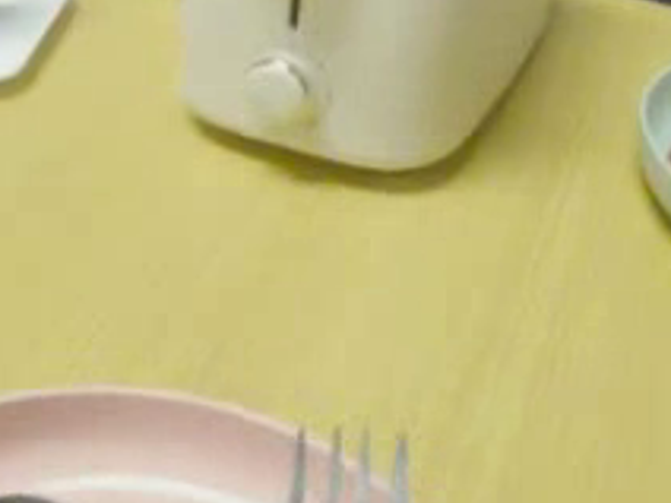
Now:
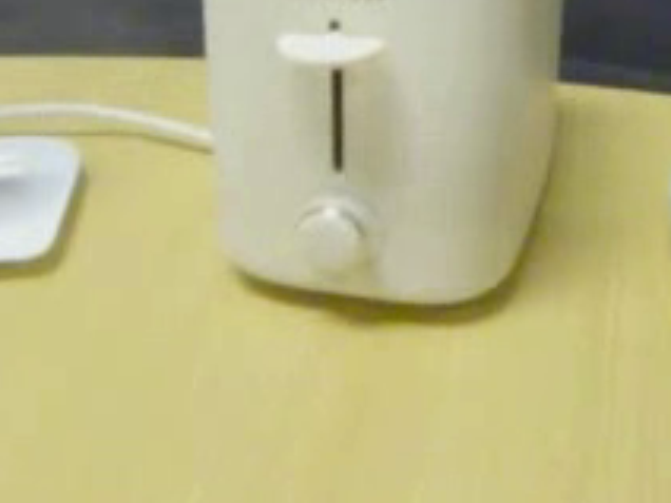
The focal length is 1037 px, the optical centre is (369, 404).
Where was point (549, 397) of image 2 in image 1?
[466, 279]
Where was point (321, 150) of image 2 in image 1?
[278, 6]
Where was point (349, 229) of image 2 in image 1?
[295, 84]
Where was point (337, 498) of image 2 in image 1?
[229, 347]
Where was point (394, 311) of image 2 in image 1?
[332, 170]
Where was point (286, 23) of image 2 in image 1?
out of view
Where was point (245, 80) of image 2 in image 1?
out of view
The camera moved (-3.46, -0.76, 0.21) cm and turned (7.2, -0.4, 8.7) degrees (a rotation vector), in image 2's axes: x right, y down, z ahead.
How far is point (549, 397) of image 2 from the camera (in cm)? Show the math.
In image 1: (466, 279)
Lens distortion: too large to triangulate
Depth ≈ 39.7 cm
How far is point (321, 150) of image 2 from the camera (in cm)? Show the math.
In image 1: (278, 6)
Lens distortion: too large to triangulate
Depth ≈ 39.7 cm
